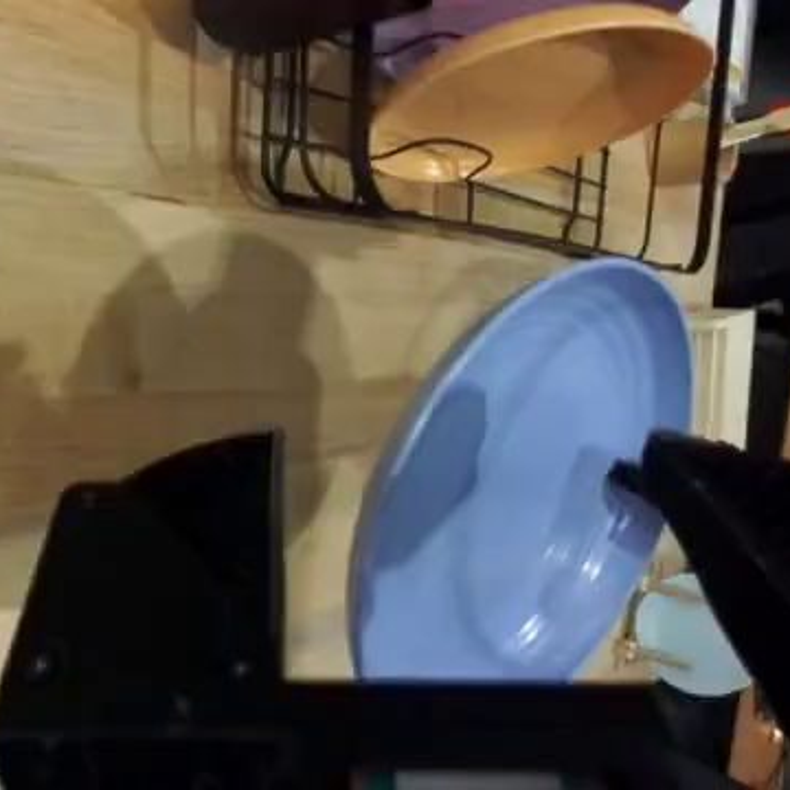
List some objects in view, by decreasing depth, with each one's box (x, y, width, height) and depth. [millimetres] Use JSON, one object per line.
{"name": "orange plate", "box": [371, 4, 342, 178], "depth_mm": 437}
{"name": "black wire dish rack", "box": [248, 0, 487, 274], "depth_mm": 435}

